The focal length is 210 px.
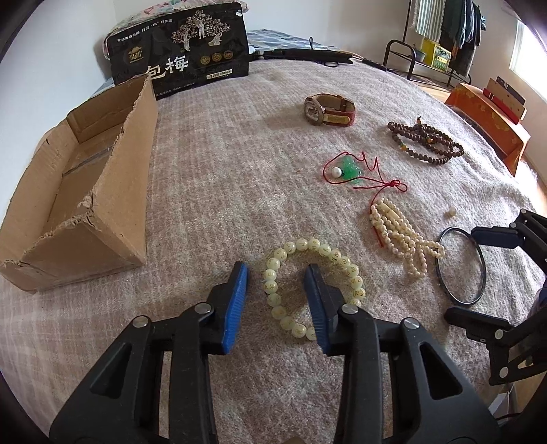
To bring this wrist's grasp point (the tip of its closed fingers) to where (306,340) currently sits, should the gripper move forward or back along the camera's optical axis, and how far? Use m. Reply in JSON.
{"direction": "back", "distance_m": 0.031}

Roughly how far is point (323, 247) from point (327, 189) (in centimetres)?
5.1

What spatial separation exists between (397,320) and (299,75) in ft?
1.239

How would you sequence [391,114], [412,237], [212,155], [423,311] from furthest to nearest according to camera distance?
[391,114] > [212,155] > [412,237] > [423,311]

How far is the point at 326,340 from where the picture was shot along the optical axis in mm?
68

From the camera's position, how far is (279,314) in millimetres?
105

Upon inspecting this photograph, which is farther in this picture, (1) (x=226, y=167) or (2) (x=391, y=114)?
(2) (x=391, y=114)

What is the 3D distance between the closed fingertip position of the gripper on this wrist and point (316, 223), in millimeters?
42

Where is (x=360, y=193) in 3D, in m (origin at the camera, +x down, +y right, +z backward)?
(-0.017, 0.067, -0.156)

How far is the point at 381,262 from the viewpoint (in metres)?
0.124

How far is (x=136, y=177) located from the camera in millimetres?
129

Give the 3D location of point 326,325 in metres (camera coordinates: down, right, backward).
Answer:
(0.043, 0.020, -0.073)

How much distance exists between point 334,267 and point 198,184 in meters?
0.119

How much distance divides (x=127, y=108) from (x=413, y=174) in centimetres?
37.6

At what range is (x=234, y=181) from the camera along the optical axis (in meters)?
0.162

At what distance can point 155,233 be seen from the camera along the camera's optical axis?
5.30 inches

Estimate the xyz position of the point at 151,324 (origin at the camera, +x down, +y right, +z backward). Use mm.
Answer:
(43, -49, -65)

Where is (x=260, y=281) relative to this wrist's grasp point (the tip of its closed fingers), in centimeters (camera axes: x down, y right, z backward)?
(0.4, -0.8, 1.2)

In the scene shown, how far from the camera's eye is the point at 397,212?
0.474 ft

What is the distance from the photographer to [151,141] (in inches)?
7.46

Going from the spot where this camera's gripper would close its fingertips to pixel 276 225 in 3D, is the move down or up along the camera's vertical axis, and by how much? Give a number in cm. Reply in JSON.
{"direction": "up", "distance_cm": 2.8}

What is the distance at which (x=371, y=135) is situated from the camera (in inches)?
7.91

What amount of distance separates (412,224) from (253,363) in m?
0.147

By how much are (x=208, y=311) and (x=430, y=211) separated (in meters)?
0.180

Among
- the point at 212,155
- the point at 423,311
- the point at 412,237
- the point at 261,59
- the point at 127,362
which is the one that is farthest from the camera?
the point at 261,59

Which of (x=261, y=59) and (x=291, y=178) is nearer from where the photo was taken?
(x=291, y=178)

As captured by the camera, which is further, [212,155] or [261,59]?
[261,59]
